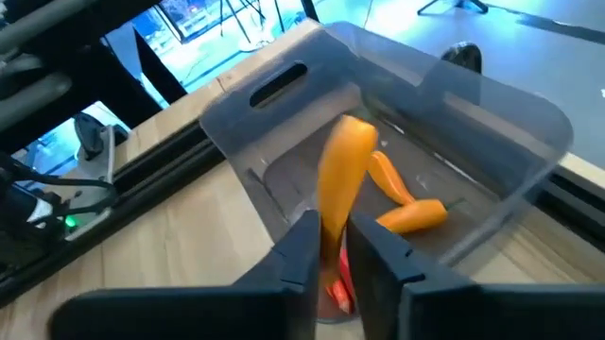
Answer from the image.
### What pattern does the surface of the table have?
Light wood grain

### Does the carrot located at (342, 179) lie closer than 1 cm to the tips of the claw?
No.

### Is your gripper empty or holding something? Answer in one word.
Holding

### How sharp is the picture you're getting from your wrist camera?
It's rather soft and blurry, especially around the gripper fingers and the item between them.

